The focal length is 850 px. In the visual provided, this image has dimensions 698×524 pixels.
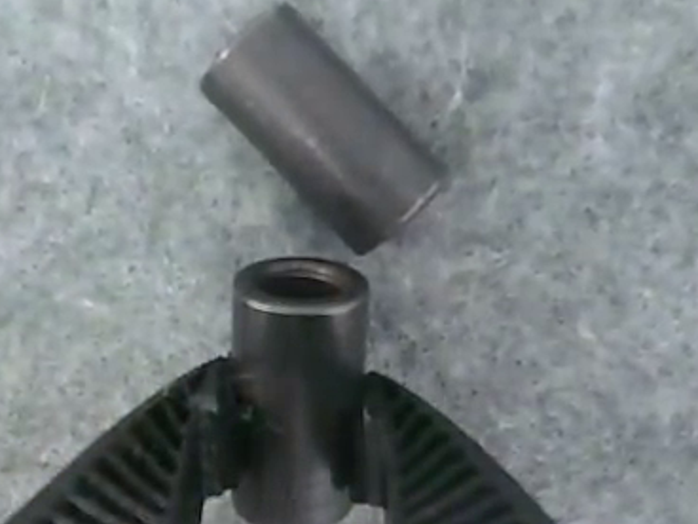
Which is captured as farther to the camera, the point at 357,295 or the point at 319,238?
the point at 319,238

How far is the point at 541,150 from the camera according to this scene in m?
0.136

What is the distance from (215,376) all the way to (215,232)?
0.027 metres

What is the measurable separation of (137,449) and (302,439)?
2.2 cm

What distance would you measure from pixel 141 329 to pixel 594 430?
0.248 feet

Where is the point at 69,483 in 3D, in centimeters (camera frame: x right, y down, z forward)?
(-3.2, 2.6, 9.9)

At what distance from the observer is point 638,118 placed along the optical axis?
0.136 meters

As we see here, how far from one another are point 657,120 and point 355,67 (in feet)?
0.159

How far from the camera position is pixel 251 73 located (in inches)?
4.78

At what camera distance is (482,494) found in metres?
0.101

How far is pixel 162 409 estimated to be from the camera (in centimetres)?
11.3

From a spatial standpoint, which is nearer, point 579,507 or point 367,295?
point 367,295

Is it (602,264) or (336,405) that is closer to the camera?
(336,405)

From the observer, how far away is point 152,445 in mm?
108

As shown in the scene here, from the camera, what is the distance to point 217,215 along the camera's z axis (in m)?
0.137

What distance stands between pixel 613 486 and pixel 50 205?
0.335ft

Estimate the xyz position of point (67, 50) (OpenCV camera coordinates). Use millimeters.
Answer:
(-44, -33, 135)

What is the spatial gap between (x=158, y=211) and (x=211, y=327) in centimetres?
2.0

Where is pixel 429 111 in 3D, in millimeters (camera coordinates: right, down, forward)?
(13, -24, 135)

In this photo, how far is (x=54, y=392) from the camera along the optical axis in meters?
0.139

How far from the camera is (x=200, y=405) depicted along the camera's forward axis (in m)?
0.114
